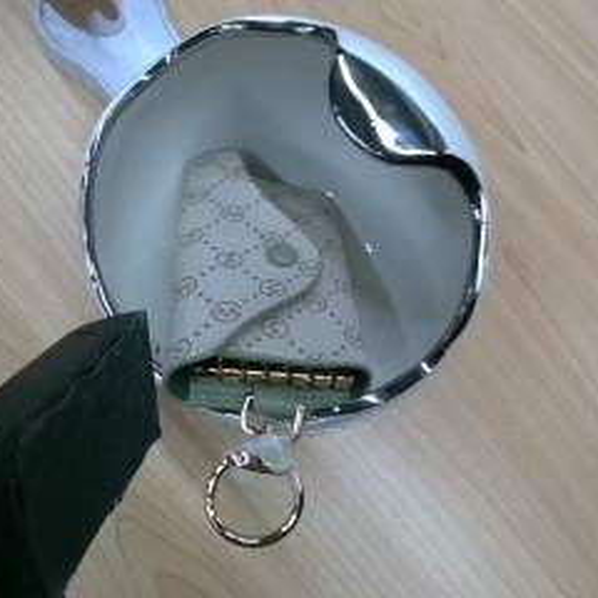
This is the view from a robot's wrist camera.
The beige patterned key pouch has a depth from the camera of 6.4 inches.
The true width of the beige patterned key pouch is 2.3 inches.
